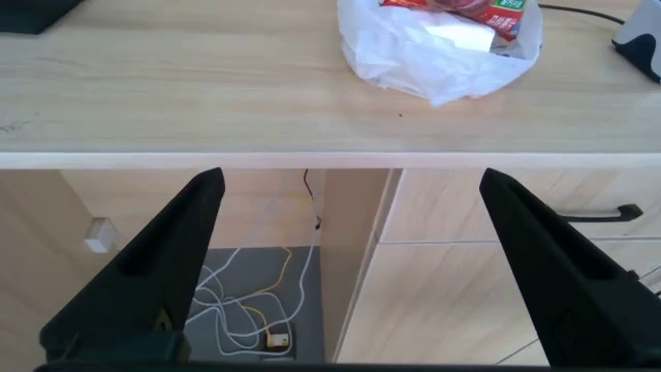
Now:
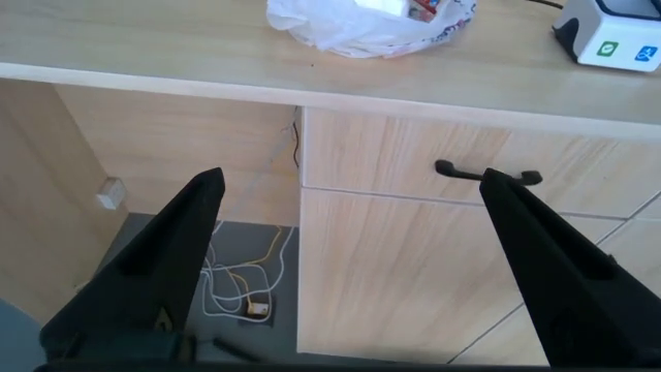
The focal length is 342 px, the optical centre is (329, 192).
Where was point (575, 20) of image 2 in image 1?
[649, 36]
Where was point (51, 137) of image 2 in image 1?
[34, 187]
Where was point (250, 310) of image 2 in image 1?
[269, 343]
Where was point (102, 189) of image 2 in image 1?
[90, 232]
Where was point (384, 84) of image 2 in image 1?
[488, 132]
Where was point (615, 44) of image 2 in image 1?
out of view
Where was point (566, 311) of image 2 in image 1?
on the gripper
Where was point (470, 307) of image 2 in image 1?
[520, 324]
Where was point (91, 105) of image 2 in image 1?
hidden
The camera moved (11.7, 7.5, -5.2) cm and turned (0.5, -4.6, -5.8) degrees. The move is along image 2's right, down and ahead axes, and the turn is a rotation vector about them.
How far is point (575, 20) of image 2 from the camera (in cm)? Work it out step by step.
In image 1: (649, 36)
Lens distortion: small
Corrected for the turn = (649, 36) rotated by (-0.5, 4.6, 5.8) degrees = (719, 64)
Disparity in x = 719 - 575 = 144 px
Pixels from centre = 719 - 329 = 390 px
Depth = (focal length × move right - pixels from centre × move ahead) / disparity = (342 × 11.7 - 390 × (-5.2)) / 144 = (4001.4 - (-2028)) / 144 = 6029.4 / 144 = 41.9 cm
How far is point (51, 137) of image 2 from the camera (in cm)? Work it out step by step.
In image 1: (34, 187)
Lens distortion: small
Corrected for the turn = (34, 187) rotated by (-0.5, 4.6, 5.8) degrees = (81, 164)
Disparity in x = 81 - 51 = 30 px
Pixels from centre = 81 - 329 = -248 px
Depth = (focal length × move right - pixels from centre × move ahead) / disparity = (342 × 11.7 - (-248) × (-5.2)) / 30 = (4001.4 - 1289.6) / 30 = 2711.8 / 30 = 90.4 cm
